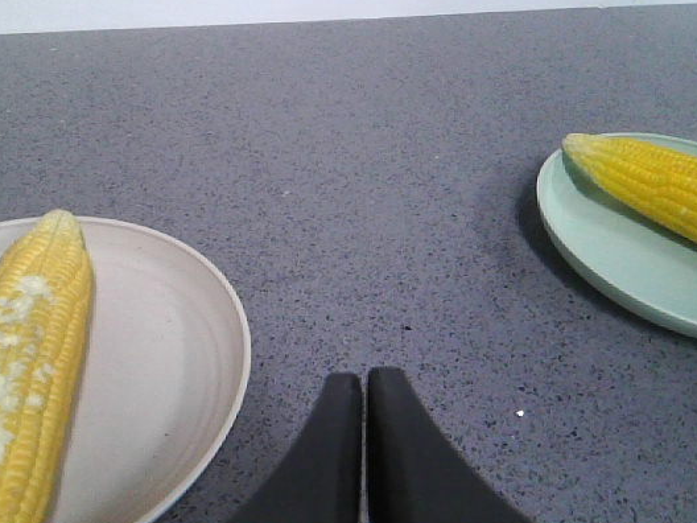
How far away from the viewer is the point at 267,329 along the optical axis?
328mm

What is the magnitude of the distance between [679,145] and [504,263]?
0.180 metres

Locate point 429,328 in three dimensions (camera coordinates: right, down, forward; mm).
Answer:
(42, 35, 337)

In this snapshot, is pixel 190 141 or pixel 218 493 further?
pixel 190 141

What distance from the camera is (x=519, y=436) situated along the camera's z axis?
291mm

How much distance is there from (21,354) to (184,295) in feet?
0.277

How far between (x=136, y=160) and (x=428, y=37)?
1.031 feet

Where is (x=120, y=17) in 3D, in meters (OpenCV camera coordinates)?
(-0.201, -0.215, 0.581)

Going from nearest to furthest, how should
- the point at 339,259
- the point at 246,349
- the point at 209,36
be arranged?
1. the point at 246,349
2. the point at 339,259
3. the point at 209,36

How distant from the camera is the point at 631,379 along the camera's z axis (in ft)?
1.049

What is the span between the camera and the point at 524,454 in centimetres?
28.5

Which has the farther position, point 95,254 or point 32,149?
point 32,149

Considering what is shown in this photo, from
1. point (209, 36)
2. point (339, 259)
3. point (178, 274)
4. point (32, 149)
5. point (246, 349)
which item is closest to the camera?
point (246, 349)

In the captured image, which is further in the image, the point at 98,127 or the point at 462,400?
the point at 98,127

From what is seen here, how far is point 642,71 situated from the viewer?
1.909ft

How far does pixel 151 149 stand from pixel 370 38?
0.256m

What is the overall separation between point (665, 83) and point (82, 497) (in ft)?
1.813

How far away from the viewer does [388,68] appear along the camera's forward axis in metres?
0.555

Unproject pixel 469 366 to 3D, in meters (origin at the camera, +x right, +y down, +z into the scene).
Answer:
(0.059, 0.051, 0.319)

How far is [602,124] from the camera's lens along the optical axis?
507mm

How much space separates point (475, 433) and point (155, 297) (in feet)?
0.541

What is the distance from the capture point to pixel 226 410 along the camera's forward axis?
10.58 inches

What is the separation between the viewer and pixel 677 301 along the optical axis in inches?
13.87
